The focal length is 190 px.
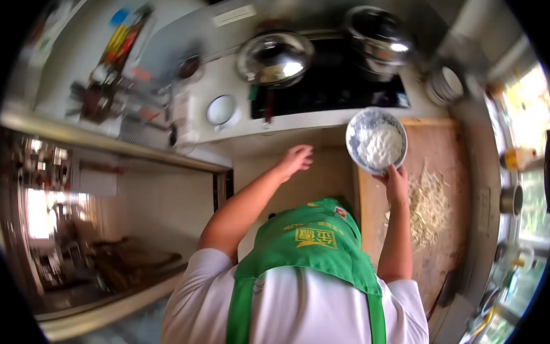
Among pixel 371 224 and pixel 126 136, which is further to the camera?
pixel 126 136

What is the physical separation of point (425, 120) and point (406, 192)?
0.501m

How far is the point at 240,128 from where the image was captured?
2.583ft

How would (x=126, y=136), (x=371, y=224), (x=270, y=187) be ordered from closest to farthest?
(x=270, y=187) → (x=371, y=224) → (x=126, y=136)

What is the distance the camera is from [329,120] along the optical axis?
71.8cm

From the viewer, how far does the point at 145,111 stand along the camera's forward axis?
55.9 cm

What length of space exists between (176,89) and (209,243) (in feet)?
3.116

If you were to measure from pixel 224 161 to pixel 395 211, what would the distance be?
5.188 ft

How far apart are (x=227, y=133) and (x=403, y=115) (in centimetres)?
80.0

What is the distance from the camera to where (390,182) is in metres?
0.419

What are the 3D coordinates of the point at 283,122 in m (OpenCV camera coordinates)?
(0.033, -0.196, 0.714)

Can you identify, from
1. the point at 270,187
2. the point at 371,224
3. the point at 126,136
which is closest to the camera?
the point at 270,187

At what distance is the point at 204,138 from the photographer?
0.830 m

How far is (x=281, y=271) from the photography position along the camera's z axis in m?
0.247

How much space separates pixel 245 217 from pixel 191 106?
754 mm

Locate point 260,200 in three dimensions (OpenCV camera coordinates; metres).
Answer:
(-0.034, 0.070, 0.446)

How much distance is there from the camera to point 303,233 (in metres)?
0.385

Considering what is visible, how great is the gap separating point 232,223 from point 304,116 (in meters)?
0.514

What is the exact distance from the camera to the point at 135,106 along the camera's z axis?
0.519 m

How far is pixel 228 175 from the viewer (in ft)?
5.405

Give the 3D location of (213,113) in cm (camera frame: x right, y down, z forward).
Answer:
(-28.6, -27.5, 80.5)
